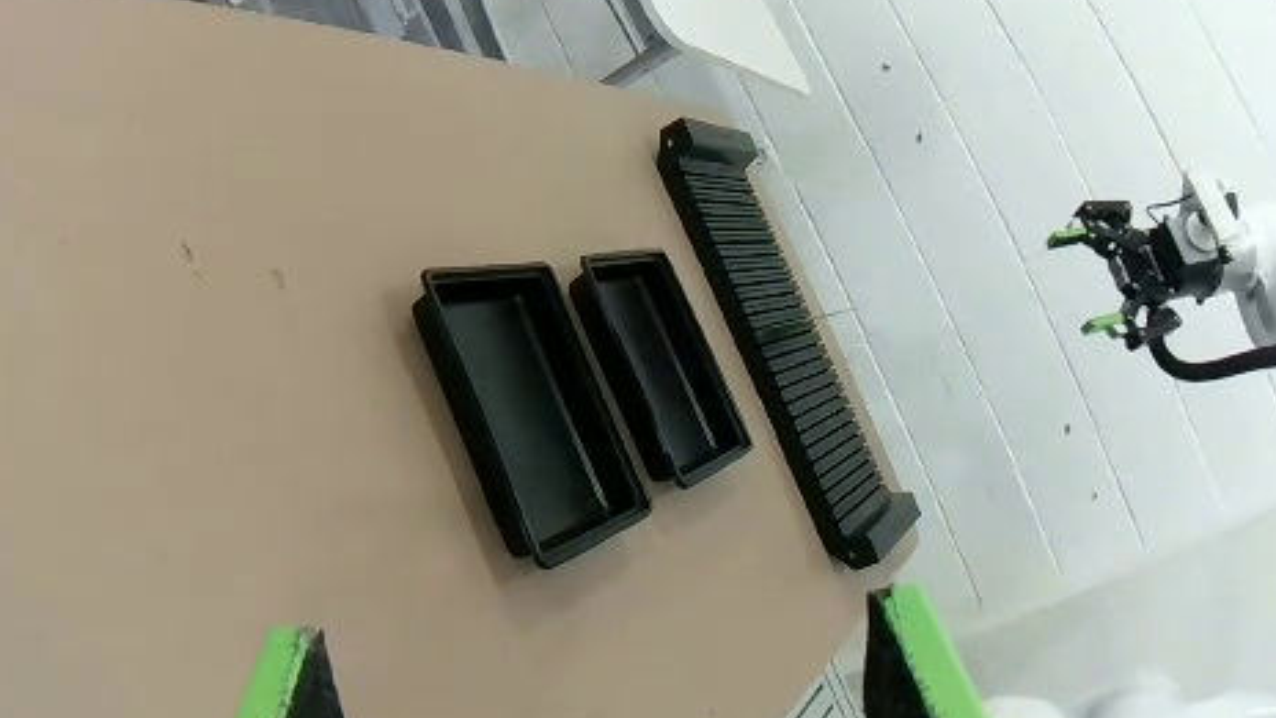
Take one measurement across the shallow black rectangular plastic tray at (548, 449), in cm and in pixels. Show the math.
Real size ≈ 18.7 cm
Opposite edges: (472, 270), (588, 549)
Size in pixels = √((588 - 472)² + (549 - 270)²) = 302 px
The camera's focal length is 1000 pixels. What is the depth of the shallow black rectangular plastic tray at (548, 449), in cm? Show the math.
Depth = focal length · real size / size in pixels = 1000 · 18.7 / 302 = 61.9 cm
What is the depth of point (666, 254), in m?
0.92
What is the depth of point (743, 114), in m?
2.17
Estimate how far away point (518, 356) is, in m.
0.66
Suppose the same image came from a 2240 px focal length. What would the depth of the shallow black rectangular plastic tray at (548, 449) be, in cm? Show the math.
Depth = focal length · real size / size in pixels = 2240 · 18.7 / 302 = 138.7 cm
